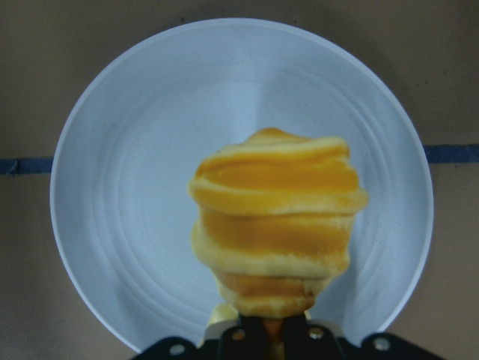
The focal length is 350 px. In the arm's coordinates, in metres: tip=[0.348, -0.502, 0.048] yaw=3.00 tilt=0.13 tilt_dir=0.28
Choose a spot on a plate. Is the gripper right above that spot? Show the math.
Plate: pixel (191, 90)
Where the gripper would land: (270, 260)
Offset right in the picture ≈ -0.041 m
Offset up in the picture ≈ 0.101 m
Picture right, in the arm's axes = (cos(yaw), sin(yaw)) = (cos(3.00), sin(3.00)) = (-0.990, 0.141)
Picture up, in the arm's axes = (-sin(yaw), cos(yaw)) = (-0.141, -0.990)
Move = offset right × picture right + offset up × picture up = -0.041 × (-0.990, 0.141) + 0.101 × (-0.141, -0.990) = (0.026, -0.106) m
New position = tip + move = (0.348, -0.502) + (0.026, -0.106) = (0.374, -0.608) m
Distance to move = √(0.026² + (-0.106)²) = 0.109 m
Lined up (within 0.02 m)? 0.109 ≥ 0.02, so no
